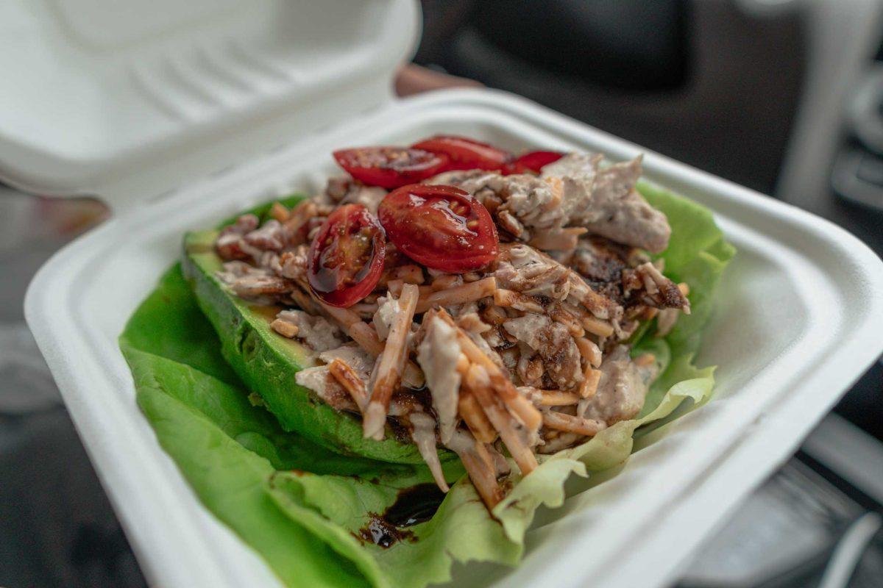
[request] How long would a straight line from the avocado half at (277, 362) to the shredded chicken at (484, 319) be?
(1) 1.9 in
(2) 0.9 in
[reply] 1
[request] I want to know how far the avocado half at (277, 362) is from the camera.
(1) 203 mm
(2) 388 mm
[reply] 1
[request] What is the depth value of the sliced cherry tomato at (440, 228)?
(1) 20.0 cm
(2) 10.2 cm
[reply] 1
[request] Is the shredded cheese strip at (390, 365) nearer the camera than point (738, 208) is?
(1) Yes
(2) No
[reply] 1
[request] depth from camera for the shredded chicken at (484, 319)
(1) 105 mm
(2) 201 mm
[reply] 2
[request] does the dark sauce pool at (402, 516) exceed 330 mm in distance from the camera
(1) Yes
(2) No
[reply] 2
